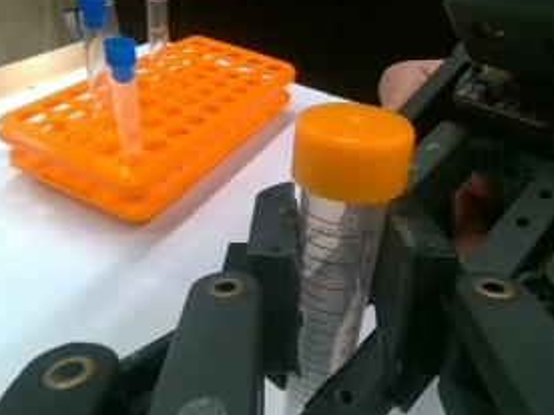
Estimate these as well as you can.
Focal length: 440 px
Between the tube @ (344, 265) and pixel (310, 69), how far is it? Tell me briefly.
About 1.114 m.
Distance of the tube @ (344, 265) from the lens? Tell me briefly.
Around 0.088 m.
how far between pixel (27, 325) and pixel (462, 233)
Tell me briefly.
roughly 0.224 m
